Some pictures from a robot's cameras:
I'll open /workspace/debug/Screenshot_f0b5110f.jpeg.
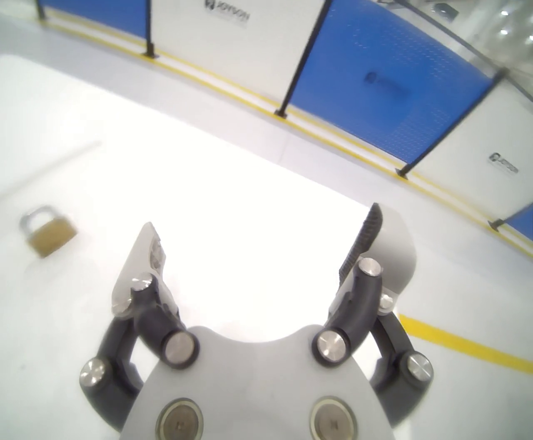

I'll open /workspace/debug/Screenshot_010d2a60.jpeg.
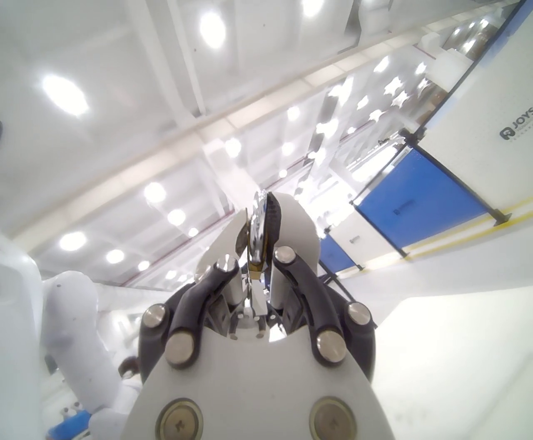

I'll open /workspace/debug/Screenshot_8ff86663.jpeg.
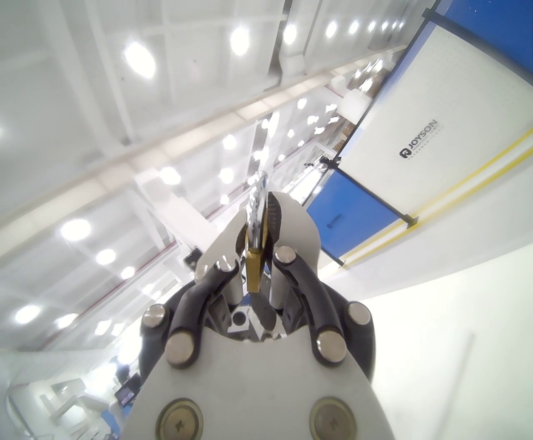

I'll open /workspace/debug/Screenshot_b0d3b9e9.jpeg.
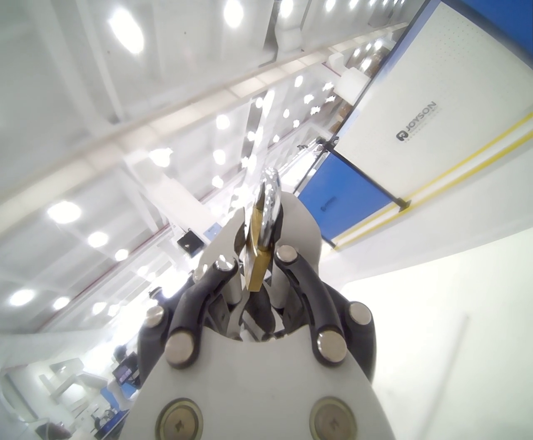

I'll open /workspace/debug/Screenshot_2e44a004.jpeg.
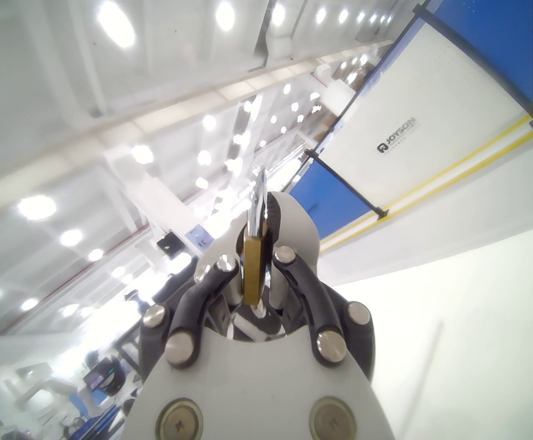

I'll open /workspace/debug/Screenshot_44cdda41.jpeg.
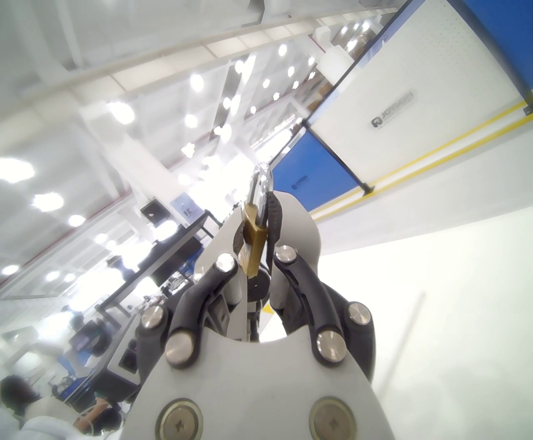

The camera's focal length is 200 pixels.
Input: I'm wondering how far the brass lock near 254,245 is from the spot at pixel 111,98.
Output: 575 centimeters.
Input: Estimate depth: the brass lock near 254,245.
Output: 13 centimeters.
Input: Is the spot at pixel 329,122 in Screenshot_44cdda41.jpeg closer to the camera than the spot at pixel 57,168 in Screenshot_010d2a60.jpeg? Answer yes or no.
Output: Yes.
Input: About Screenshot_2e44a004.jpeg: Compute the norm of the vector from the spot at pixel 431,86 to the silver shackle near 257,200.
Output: 217 centimeters.
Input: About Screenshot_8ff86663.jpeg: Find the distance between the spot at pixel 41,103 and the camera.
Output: 252 centimeters.
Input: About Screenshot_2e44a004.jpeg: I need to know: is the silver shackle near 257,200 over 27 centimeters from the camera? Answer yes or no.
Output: No.
